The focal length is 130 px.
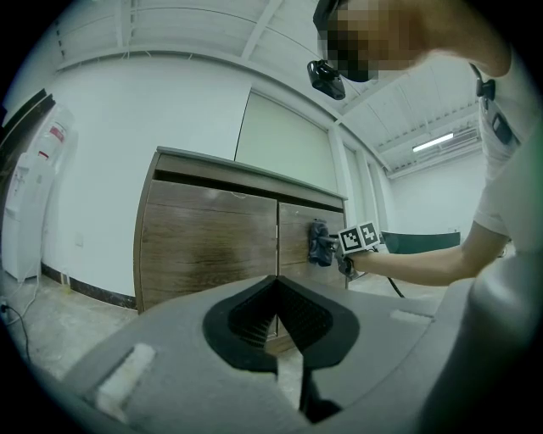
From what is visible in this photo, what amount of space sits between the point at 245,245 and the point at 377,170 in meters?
3.967

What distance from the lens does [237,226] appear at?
33.8 cm

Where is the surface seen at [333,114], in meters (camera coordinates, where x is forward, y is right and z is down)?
(1.792, 1.053, -1.745)

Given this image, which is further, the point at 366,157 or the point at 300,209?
the point at 366,157

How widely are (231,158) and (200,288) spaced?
3.046 feet

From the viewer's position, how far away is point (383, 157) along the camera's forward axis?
2.675 meters

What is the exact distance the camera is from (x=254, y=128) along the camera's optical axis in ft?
4.203

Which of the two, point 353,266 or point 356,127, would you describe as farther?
point 356,127

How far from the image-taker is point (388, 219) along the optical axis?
248.9 centimetres

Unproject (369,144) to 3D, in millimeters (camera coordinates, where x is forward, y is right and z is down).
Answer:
(2343, 2243, -1620)

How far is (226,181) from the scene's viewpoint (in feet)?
1.106

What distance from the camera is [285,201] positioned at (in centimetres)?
43.3

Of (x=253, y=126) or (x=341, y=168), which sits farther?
(x=341, y=168)

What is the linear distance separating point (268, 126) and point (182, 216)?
60.89 inches

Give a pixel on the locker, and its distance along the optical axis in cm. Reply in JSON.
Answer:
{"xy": [204, 247], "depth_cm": 28.8}

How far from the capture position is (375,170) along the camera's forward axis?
9.138 feet

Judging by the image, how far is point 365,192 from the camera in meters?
2.292

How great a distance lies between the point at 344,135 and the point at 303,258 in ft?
9.106
